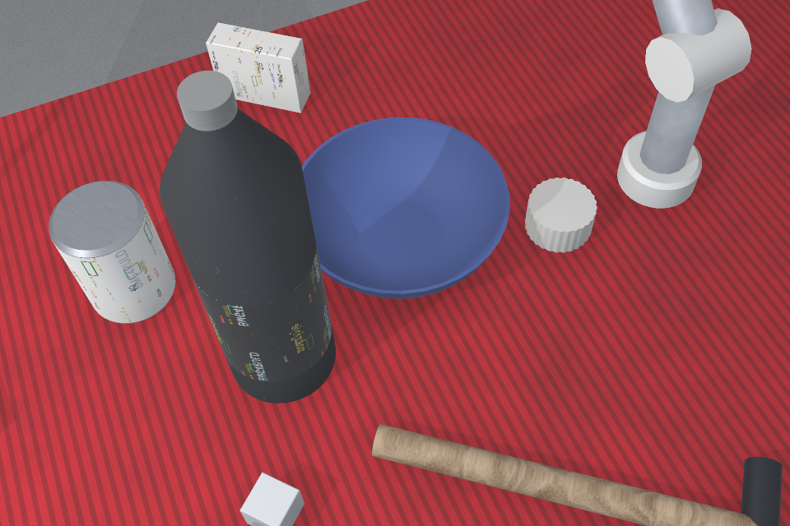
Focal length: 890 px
[request] How far back from the lens is the box seen at (261,66)?
A) 1849 mm
B) 848 mm
[reply] B
[request] Estimate how far from the lens the spot at (484,416) is.
A) 366 mm
B) 1365 mm
C) 707 mm
[reply] C
[request] What's the z-distance of the bottle seen at (248,242) from the camera?
A) 530 mm
B) 273 mm
C) 140 mm
[reply] A
[request] What is the true 3D distance from the cap seen at (560,214) to the box seen at (261,66)?
A) 316 mm
B) 77 mm
C) 156 mm
D) 38 mm
[reply] A
[request] Which is farther from the spot the photo was taken from, the spot at (278,332) or the cap seen at (560,214)?
A) the cap seen at (560,214)
B) the spot at (278,332)
[reply] A
